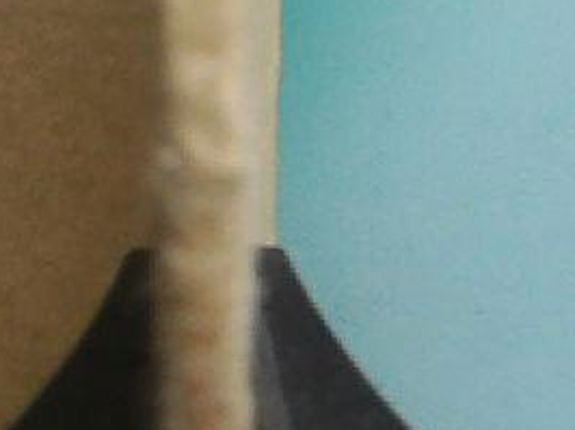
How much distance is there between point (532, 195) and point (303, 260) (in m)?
0.098

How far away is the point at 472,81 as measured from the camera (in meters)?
0.476

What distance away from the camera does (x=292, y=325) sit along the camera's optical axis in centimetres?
10.3

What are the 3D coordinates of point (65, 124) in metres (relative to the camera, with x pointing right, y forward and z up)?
(-0.033, 0.155, 0.013)

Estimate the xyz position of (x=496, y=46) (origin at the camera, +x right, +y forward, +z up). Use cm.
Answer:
(9.3, 48.2, 7.5)

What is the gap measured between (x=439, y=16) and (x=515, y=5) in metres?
0.034

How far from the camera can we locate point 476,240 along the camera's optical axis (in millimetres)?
452

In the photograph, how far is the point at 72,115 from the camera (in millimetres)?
155

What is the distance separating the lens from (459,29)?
486mm

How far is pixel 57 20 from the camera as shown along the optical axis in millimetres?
150

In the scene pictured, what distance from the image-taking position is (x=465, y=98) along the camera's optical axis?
47.4 cm

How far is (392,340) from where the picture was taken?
43.9 cm

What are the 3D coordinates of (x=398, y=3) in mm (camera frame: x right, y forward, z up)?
(52, 492, 98)

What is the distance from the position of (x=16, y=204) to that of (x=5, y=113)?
0.014 meters

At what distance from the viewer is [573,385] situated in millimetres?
431
